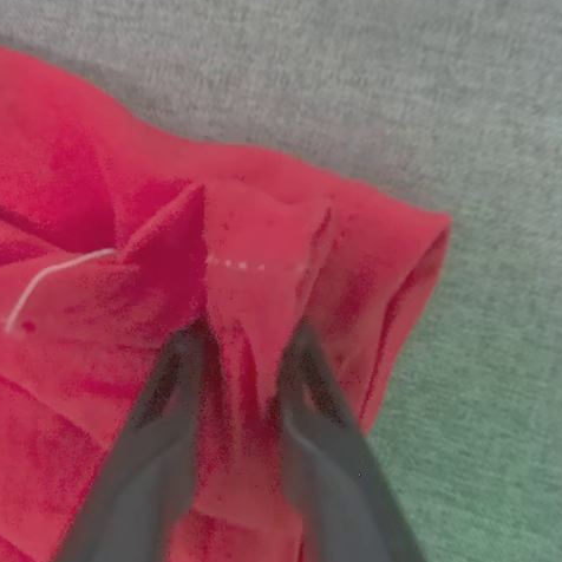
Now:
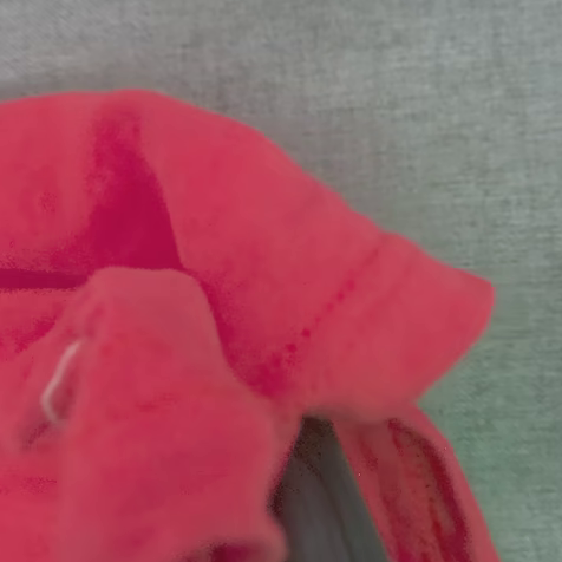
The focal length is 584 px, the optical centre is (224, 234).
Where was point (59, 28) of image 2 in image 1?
out of view
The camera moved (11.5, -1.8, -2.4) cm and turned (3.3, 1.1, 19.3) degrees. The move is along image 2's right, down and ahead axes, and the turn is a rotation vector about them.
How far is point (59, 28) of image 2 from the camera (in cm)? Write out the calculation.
In image 1: out of view, so can't triangulate
Depth by eye ≈ 12.8 cm
